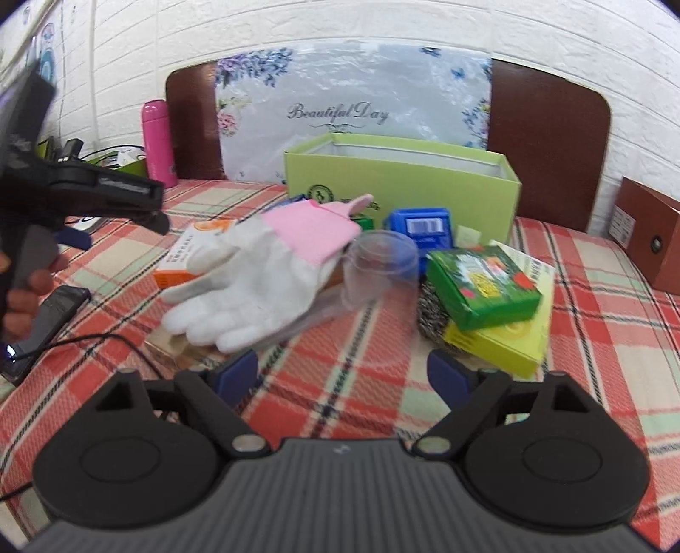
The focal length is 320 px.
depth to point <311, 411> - 183mm
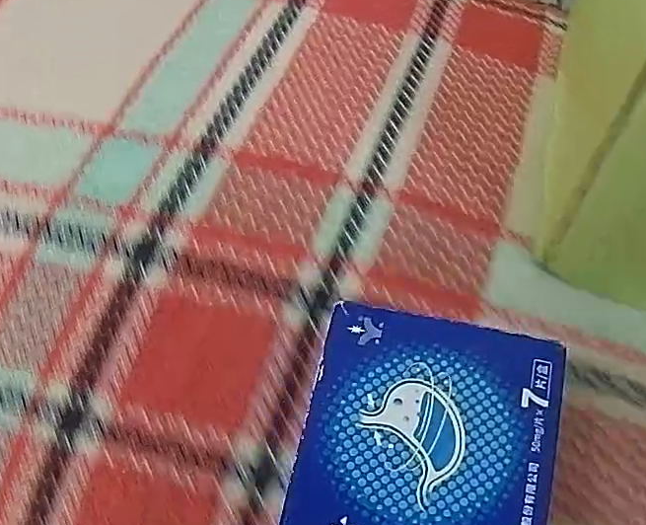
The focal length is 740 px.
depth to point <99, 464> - 169mm
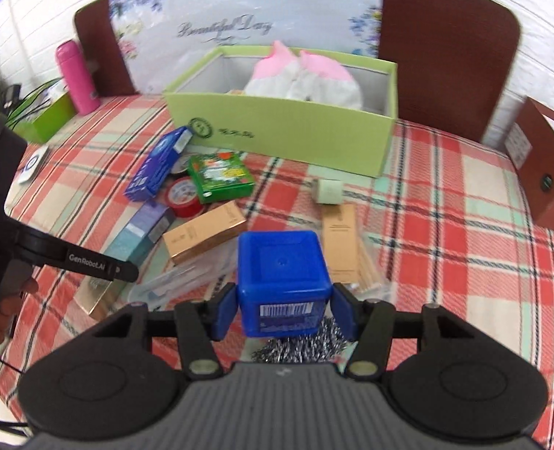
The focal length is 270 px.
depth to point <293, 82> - 321mm
